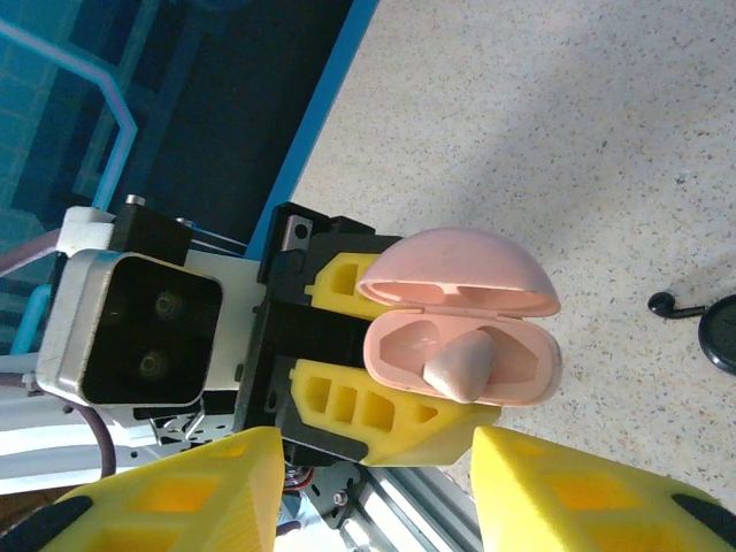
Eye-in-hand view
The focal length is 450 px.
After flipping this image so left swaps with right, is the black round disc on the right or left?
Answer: left
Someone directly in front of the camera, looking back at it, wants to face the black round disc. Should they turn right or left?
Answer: left
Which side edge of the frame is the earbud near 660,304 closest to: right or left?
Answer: right
